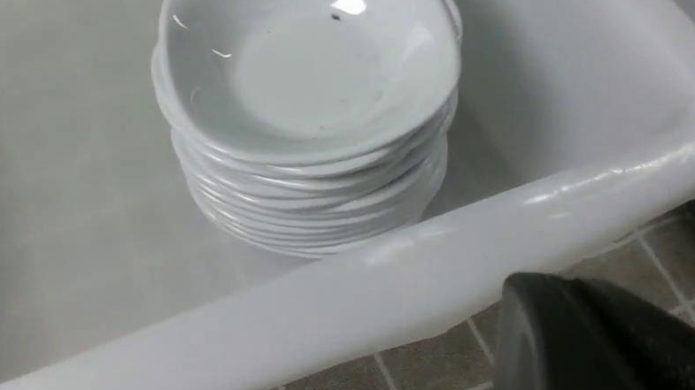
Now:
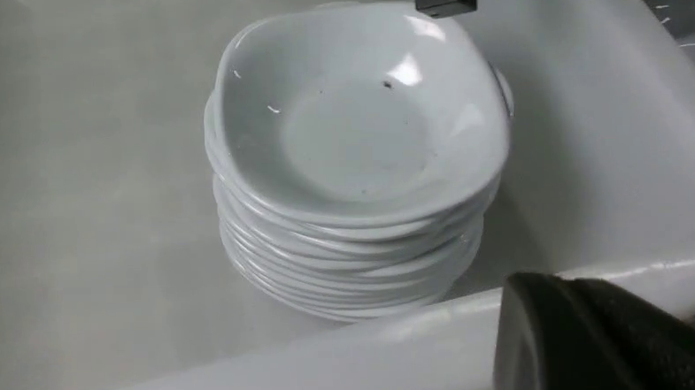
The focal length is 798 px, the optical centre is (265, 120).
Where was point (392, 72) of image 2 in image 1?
[337, 3]
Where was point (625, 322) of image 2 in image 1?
on the gripper
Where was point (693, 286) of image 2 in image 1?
[656, 185]
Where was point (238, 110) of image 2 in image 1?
[188, 59]
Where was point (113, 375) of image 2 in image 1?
[97, 336]
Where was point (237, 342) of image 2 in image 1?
[217, 290]
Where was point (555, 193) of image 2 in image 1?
[514, 107]
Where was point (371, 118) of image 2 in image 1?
[323, 52]
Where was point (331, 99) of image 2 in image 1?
[281, 38]
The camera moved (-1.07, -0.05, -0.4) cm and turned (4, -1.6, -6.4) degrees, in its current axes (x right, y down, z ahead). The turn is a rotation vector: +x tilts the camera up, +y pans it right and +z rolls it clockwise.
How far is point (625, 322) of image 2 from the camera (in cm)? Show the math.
Same point in image 1: it moves with the camera, so can't triangulate
Depth by eye ≈ 9.9 cm
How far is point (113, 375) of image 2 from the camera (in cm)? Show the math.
Same point in image 1: (97, 336)
Lens distortion: small
Without the rotation = (97, 336) rotated by (-4, 1.6, 6.4) degrees = (90, 376)
Parallax in x = 90 − 113 = -23 px
Pixels from centre = 90 − 265 = -175 px
Depth = (focal length × move right − pixels from centre × move ahead) / parallax = (798 × (-1.07) − (-175) × (-0.4)) / (-23) = (-853.86 − 70) / (-23) = -923.86 / (-23) = 40.2 cm
